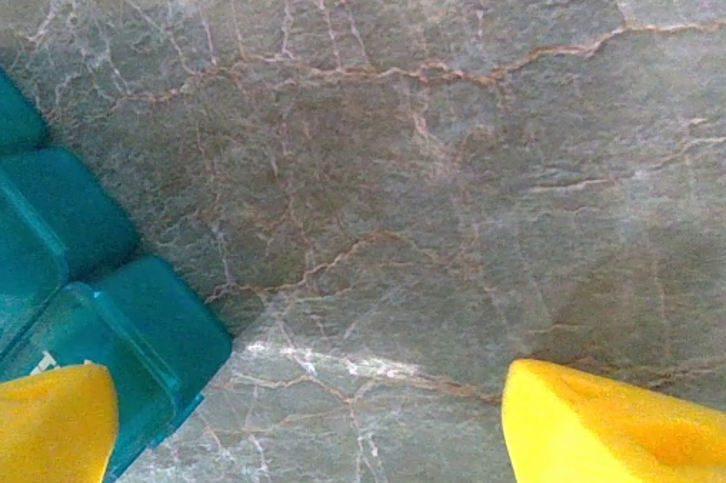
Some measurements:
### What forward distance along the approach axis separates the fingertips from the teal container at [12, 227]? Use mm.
~11 mm

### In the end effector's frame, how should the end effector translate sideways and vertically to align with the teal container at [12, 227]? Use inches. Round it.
2 in to the left, then 1 in up

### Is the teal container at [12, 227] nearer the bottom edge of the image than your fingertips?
no

